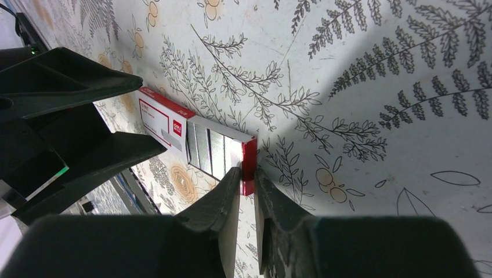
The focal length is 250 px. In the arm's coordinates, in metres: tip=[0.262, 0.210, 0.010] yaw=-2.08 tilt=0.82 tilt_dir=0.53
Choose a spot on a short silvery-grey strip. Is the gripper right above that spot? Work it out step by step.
Short silvery-grey strip: at (200, 130)
Where the gripper would land: (254, 168)
Gap right in the image ≈ -0.037 m
Gap up in the image ≈ 0.017 m
Image right, in the arm's axes = (cos(yaw), sin(yaw)) = (cos(-2.08), sin(-2.08)) = (-0.487, -0.873)
Image up, in the arm's axes = (-sin(yaw), cos(yaw)) = (0.873, -0.487)
Move = gap right * image right + gap up * image up = -0.037 * (-0.487, -0.873) + 0.017 * (0.873, -0.487) = (0.033, 0.024) m
Goal = tip + move = (0.262, 0.210) + (0.033, 0.024) = (0.295, 0.234) m
Distance to move = sqrt(0.033^2 + 0.024^2) = 0.041 m
Lined up (within 0.02 m)? 0.041 >= 0.02, so no
